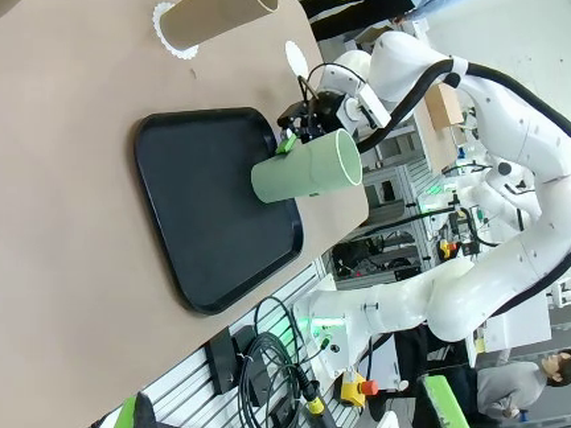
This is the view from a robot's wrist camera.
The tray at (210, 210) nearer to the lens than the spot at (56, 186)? no
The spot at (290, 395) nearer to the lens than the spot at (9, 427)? no
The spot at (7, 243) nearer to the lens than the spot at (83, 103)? yes
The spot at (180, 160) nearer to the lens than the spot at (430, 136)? yes
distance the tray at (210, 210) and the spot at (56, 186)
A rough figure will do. 0.24 meters
